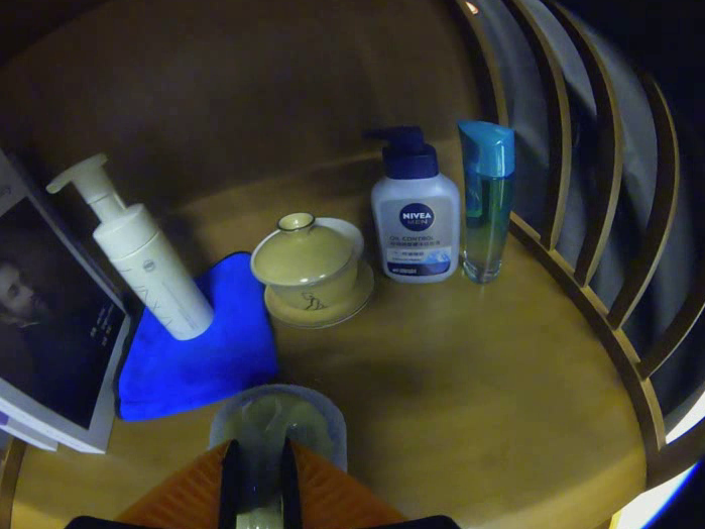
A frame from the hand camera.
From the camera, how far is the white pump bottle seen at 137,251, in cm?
About 18.3 cm.
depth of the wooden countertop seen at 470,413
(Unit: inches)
About 7.0 in from the camera.
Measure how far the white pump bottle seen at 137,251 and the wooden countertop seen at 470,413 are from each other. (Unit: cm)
About 24.5 cm.
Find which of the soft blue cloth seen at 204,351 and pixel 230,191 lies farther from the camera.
Pixel 230,191 is more distant.
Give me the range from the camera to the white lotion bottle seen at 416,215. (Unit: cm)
I'd estimate 22.3 cm.
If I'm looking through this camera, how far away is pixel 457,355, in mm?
Maybe 213 mm.
